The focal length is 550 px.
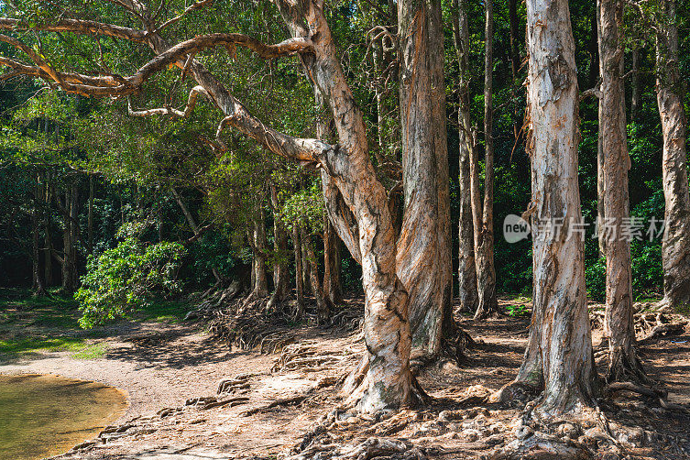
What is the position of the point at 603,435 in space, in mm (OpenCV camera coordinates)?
(2239, 1782, 4754)

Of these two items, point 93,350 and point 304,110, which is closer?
point 304,110

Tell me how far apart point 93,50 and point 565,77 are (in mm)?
10873

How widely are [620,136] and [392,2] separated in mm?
6460

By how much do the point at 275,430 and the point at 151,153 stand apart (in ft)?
29.0

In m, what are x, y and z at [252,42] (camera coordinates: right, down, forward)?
(-1.05, -2.12, 6.17)

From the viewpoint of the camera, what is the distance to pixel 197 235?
1707 cm

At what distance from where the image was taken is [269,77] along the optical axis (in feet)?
32.1

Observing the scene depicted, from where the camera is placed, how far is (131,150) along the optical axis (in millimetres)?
12791

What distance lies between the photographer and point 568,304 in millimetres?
5292

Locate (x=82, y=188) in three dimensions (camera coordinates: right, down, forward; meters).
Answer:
(-11.45, -1.82, 23.64)

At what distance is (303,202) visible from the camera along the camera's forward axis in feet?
35.5

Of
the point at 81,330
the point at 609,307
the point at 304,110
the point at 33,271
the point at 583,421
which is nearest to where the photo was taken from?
the point at 583,421

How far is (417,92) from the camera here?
8081mm

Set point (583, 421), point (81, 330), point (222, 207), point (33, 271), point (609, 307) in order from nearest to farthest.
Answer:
1. point (583, 421)
2. point (609, 307)
3. point (222, 207)
4. point (81, 330)
5. point (33, 271)

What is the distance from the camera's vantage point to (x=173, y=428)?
678 centimetres

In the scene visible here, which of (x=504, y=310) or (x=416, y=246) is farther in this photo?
(x=504, y=310)

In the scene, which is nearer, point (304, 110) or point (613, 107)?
point (613, 107)

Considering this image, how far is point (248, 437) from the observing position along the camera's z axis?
5940 mm

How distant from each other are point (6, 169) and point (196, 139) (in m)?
10.7

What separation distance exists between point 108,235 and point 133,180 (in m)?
7.46

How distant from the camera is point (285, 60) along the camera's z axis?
12022 millimetres

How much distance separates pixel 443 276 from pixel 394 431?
3.35 metres
